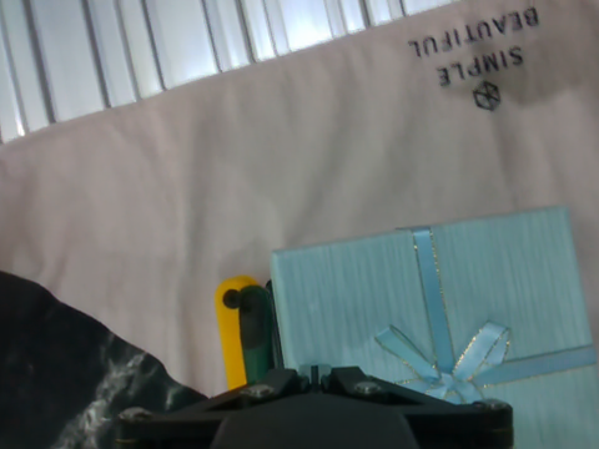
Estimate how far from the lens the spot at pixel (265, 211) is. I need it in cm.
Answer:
36.7
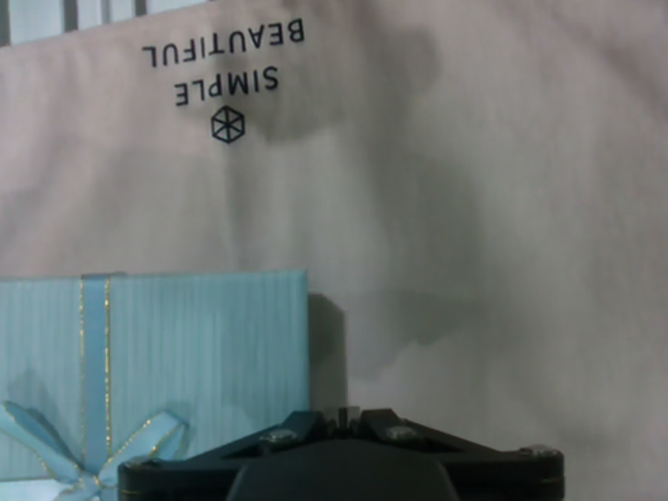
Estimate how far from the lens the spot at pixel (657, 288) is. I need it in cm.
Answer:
27.6
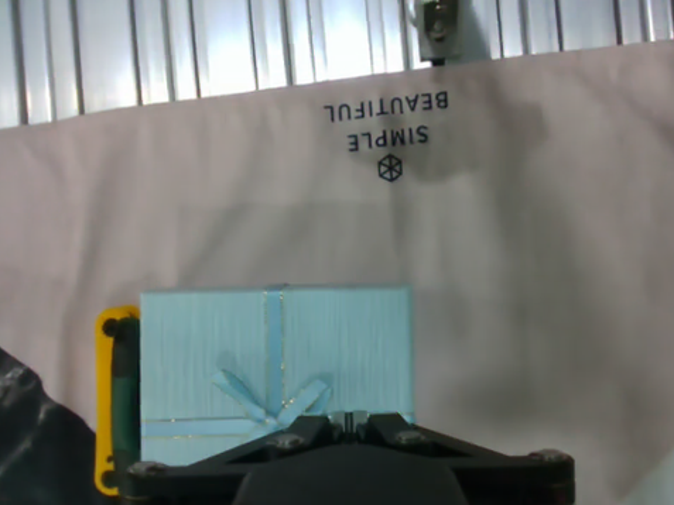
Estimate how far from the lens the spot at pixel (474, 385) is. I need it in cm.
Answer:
42.4
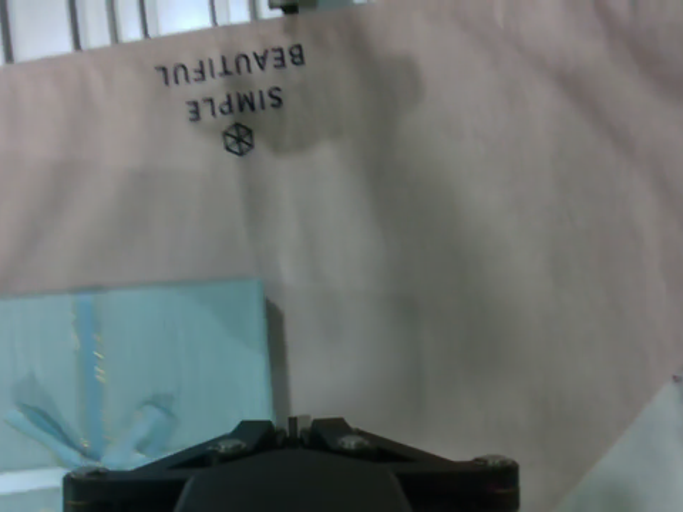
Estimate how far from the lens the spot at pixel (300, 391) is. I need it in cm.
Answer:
35.9
